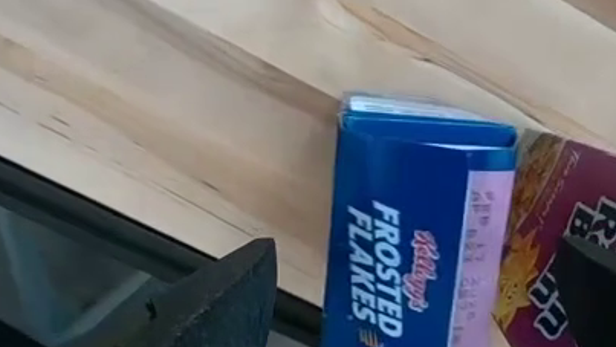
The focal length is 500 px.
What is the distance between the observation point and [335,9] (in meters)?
0.22

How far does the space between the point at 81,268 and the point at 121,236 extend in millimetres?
28

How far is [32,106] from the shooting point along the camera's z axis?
0.782ft

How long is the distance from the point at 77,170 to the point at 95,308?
0.07 m

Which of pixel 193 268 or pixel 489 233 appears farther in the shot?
pixel 193 268

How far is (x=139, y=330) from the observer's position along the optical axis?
68mm

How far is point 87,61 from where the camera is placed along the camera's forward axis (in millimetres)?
232

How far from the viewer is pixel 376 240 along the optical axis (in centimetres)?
12.1

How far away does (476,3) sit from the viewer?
209mm

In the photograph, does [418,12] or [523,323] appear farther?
[418,12]

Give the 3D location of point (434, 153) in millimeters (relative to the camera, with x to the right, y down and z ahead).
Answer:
(30, -5, 113)

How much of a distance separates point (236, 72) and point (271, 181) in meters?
0.05

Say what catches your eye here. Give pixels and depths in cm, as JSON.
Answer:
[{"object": "pink box", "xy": [580, 196], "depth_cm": 15.4}]

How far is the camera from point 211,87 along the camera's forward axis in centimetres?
22.9

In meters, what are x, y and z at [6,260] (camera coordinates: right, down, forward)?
(-0.142, 0.042, 0.258)

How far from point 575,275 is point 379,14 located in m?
0.15

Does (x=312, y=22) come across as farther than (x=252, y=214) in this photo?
No

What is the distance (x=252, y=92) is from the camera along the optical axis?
0.23 meters
